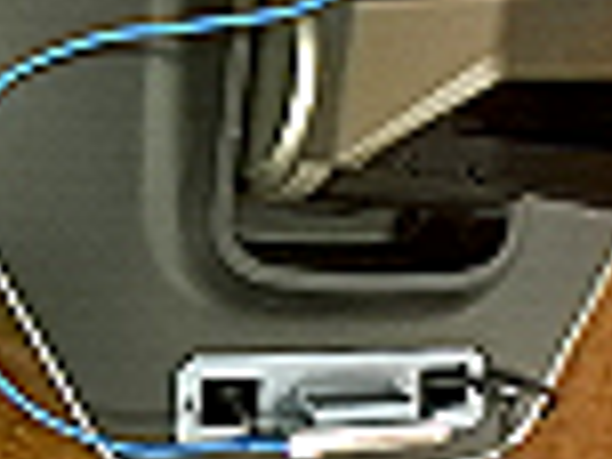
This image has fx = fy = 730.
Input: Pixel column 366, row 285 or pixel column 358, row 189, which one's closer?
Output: pixel column 358, row 189
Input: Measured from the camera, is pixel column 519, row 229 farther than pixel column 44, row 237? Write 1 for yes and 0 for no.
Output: 1
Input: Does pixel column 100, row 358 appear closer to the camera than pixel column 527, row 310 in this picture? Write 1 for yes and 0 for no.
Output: 1
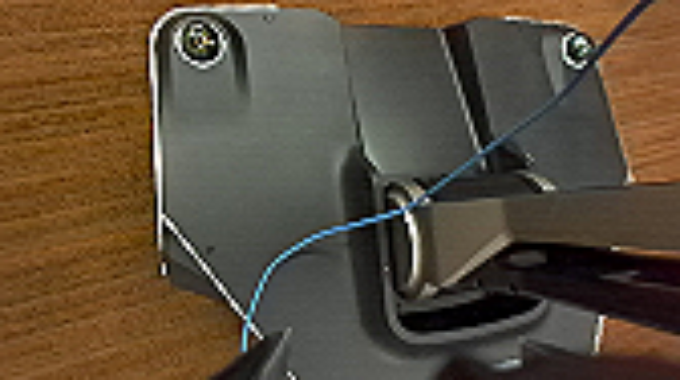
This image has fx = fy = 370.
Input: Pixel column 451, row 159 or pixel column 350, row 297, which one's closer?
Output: pixel column 350, row 297
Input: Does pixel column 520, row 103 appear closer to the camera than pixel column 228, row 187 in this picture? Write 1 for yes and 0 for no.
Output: 0
